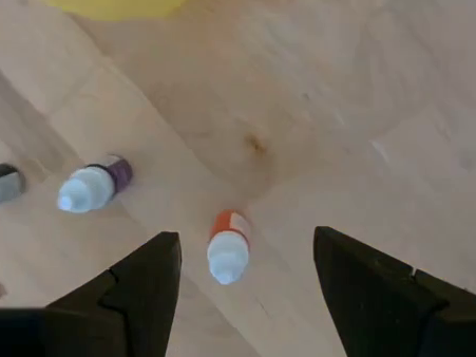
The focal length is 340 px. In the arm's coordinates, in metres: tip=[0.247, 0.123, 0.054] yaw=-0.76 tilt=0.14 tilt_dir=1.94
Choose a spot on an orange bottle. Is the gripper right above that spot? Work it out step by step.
Orange bottle: pixel (228, 246)
Where the gripper would land: (253, 184)
Offset right in the image ≈ -0.008 m
Offset up in the image ≈ -0.013 m
Image right, in the arm's axes = (cos(yaw), sin(yaw)) = (cos(-0.76), sin(-0.76)) = (0.725, -0.689)
Image up, in the arm's axes = (-sin(yaw), cos(yaw)) = (0.689, 0.725)
Move = offset right · image right + offset up · image up = -0.008 · (0.725, -0.689) + (-0.013) · (0.689, 0.725) = (-0.015, -0.004) m
Target = tip + move = (0.247, 0.123) + (-0.015, -0.004) = (0.232, 0.119) m
Length of the move = √((-0.015)² + (-0.004)²) = 0.016 m
Lined up (within 0.02 m)? 0.016 < 0.02, so yes
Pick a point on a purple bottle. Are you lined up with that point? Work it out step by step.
Purple bottle: pixel (93, 186)
Where the gripper would land: (253, 184)
Offset right in the image ≈ -0.062 m
Offset up in the image ≈ 0.009 m
Image right, in the arm's axes = (cos(yaw), sin(yaw)) = (cos(-0.76), sin(-0.76)) = (0.725, -0.689)
Image up, in the arm's axes = (-sin(yaw), cos(yaw)) = (0.689, 0.725)
Move = offset right · image right + offset up · image up = -0.062 · (0.725, -0.689) + 0.009 · (0.689, 0.725) = (-0.039, 0.049) m
Target = tip + move = (0.247, 0.123) + (-0.039, 0.049) = (0.208, 0.172) m
Length of the move = √((-0.039)² + 0.049²) = 0.063 m
Lined up (within 0.02 m)? 0.063 ≥ 0.02, so no
